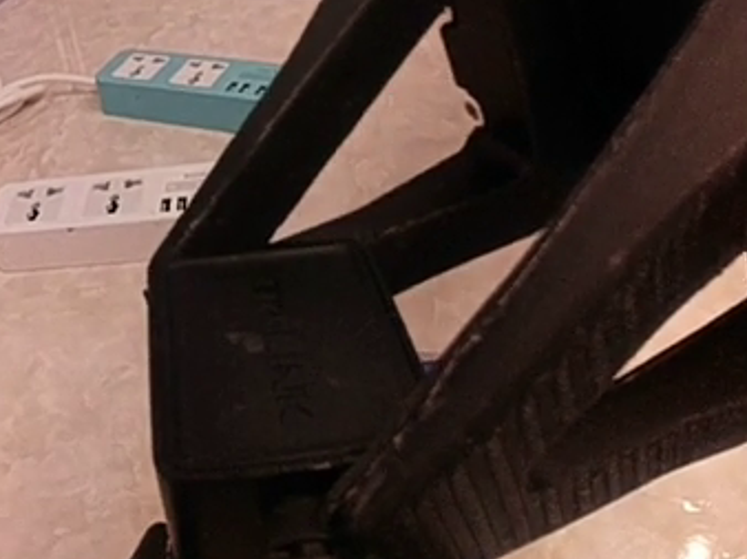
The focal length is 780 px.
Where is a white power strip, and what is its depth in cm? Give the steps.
Pixel: (85, 219)
Edges: (95, 174), (102, 265)
Apparent size = √((102 - 95)² + (265 - 174)²) = 91 px
Actual size ≈ 5.6 cm
Distance from the camera = focal length × actual size / apparent size = 780 × 5.6 / 91 = 48.0 cm
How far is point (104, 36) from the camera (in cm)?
69.5
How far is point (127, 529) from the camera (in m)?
0.310
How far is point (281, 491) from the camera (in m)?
0.065
